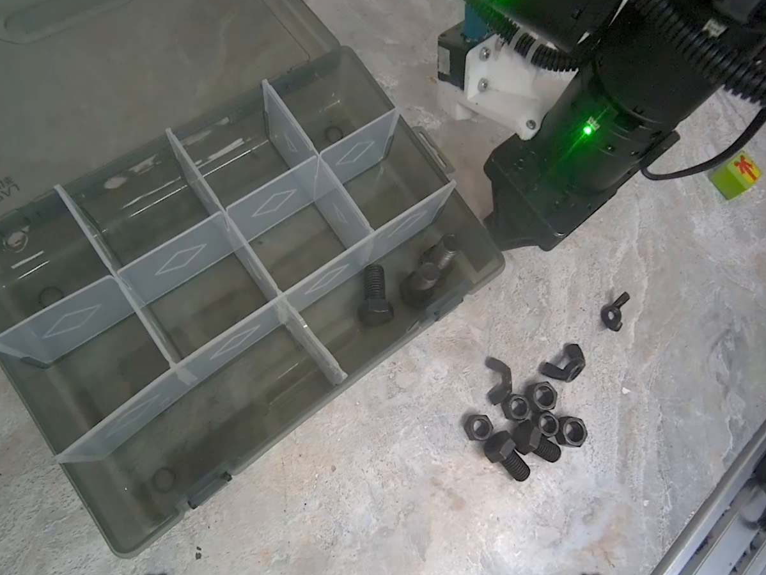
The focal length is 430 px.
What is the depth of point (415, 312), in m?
0.33
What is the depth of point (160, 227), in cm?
31.3
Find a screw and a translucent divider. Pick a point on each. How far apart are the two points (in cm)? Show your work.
Screw: pixel (374, 311), depth ≈ 30.9 cm
Translucent divider: pixel (357, 153), depth ≈ 32.1 cm
Offset across the image ≈ 11.2 cm
Depth offset = 32.1 − 30.9 = 1.2 cm
Distance = √(offset across the image² + depth offset²) = √(11.2² + 1.2²) = 11.3 cm
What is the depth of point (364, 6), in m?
0.39
